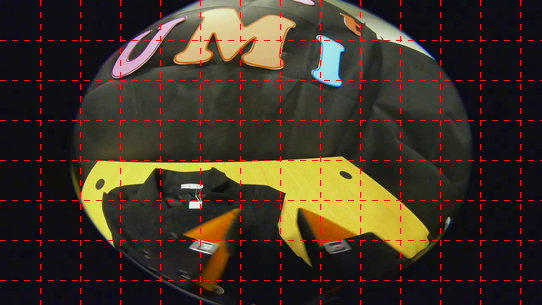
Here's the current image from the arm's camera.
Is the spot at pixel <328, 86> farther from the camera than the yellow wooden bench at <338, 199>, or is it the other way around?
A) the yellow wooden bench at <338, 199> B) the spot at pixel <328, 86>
B
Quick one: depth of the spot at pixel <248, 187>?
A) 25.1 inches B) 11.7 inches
B
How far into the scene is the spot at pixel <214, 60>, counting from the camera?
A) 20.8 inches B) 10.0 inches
B
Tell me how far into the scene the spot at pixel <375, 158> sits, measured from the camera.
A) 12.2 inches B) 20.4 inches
B
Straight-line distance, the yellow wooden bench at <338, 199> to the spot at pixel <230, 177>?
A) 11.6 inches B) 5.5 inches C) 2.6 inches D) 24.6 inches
A
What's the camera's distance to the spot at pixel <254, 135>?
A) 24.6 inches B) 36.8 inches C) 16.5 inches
C
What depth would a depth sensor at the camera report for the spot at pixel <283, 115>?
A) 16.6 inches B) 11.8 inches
A
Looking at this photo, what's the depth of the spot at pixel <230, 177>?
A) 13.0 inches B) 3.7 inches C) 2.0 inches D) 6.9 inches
A
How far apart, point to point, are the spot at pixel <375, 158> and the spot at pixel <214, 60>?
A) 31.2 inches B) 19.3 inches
A
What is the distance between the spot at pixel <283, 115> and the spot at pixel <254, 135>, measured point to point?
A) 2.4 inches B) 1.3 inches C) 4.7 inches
C
